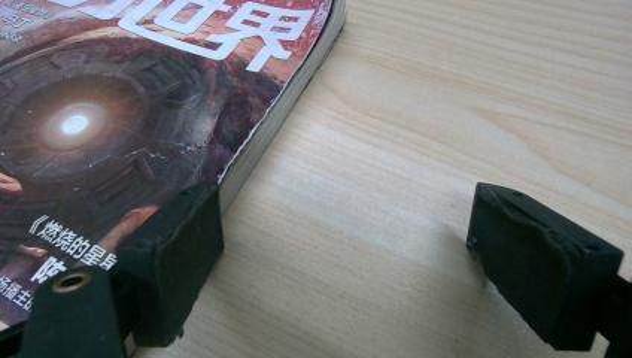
Question: Checking: how far is the magazine at (x=134, y=112) from my camera right now? [centimetres]
Answer: 11.6 cm

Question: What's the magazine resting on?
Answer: The magazine is resting on a light wood-grain surface.

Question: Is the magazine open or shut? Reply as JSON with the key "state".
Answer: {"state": "shut"}

Question: Work out how far the table at (x=447, y=90) is from the camera's viewpoint. [centimetres]
Answer: 13.1 cm

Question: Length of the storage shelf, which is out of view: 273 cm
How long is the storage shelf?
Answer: The storage shelf is 273 cm long.

Question: I'm trying to tell which is farther from the camera, pixel (x=105, y=231) or pixel (x=403, y=120).
Answer: Pixel (x=403, y=120)

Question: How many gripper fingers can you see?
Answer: Two gripper fingers are visible.

